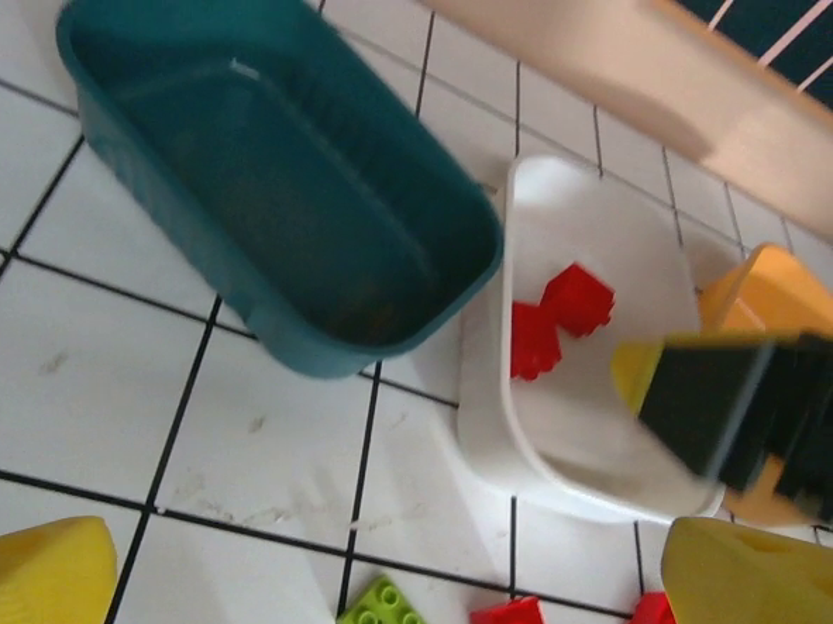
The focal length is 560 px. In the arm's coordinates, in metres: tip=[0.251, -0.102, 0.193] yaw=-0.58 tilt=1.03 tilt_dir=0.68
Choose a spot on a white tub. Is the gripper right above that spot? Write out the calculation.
White tub: at (564, 423)
Spot straight below the gripper: (189, 602)
Error right in the image ≈ 0.226 m
Error up in the image ≈ 0.116 m
Image right, in the arm's axes = (cos(yaw), sin(yaw)) = (cos(-0.58), sin(-0.58)) = (0.836, -0.548)
Image up, in the arm's axes = (-sin(yaw), cos(yaw)) = (0.548, 0.836)
Move = error right · image right + error up · image up = 0.226 · (0.836, -0.548) + 0.116 · (0.548, 0.836) = (0.253, -0.027) m
Target = tip + move = (0.251, -0.102) + (0.253, -0.027) = (0.504, -0.129) m
Distance to move = √(0.253² + (-0.027)²) = 0.254 m
Lined up (within 0.02 m)? 0.254 ≥ 0.02, so no
